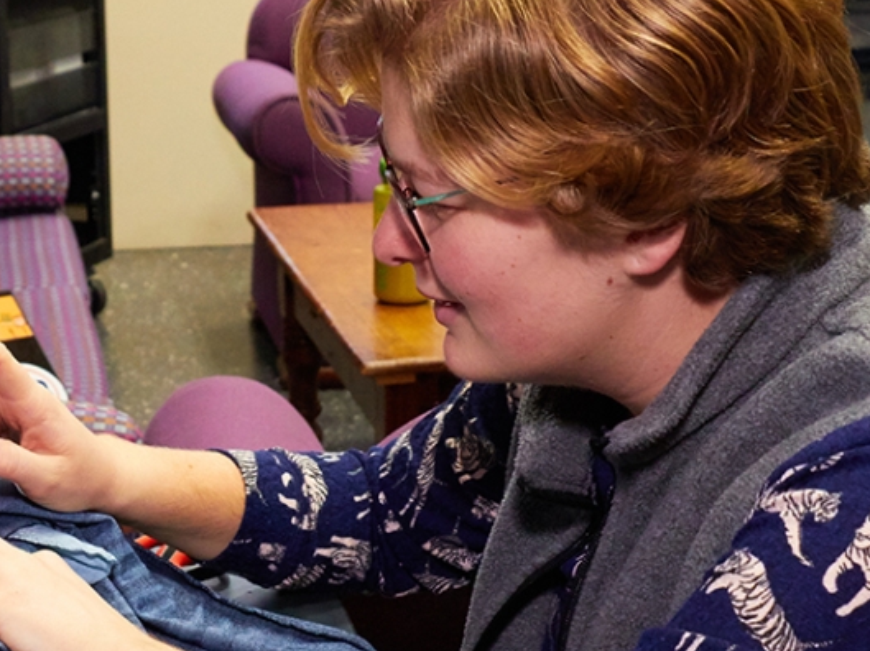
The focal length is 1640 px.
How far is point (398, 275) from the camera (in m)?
2.857
